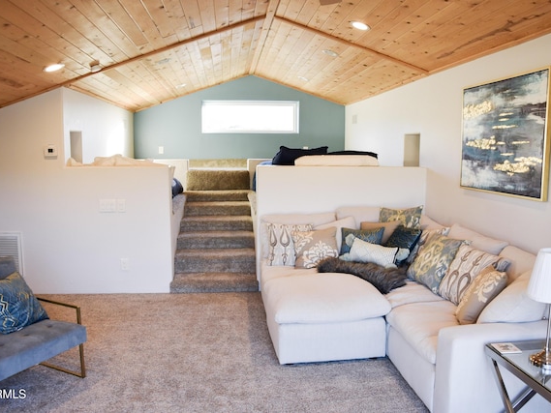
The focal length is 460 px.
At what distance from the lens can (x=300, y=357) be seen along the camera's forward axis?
3055mm

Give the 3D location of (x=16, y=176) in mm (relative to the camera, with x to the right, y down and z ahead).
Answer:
(-2534, -294, 4493)

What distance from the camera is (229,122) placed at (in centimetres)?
792

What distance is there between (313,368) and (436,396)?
2.78 feet

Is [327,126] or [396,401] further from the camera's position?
[327,126]

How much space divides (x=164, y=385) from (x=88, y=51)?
2.58m

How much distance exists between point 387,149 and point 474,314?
3432 mm

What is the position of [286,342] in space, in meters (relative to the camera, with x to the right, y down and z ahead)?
(0.07, 0.89, 3.03)

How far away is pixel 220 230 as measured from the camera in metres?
5.44

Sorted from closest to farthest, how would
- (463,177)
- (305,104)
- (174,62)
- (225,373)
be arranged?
(225,373), (463,177), (174,62), (305,104)

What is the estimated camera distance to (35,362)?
2569 millimetres

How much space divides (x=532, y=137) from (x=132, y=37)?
119 inches

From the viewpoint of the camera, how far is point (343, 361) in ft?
10.3

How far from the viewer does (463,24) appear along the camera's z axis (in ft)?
10.8

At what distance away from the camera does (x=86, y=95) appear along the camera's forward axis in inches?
200

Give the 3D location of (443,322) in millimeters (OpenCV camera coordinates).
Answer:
(1001, 695, 2792)

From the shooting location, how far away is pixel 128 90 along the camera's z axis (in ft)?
18.7

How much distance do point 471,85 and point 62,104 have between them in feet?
12.1

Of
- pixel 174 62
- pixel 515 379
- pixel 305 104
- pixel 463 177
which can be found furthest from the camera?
pixel 305 104

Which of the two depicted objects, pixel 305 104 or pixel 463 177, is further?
pixel 305 104

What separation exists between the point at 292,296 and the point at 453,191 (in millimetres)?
1989

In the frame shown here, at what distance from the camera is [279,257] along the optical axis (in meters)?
4.11

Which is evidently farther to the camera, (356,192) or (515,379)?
(356,192)
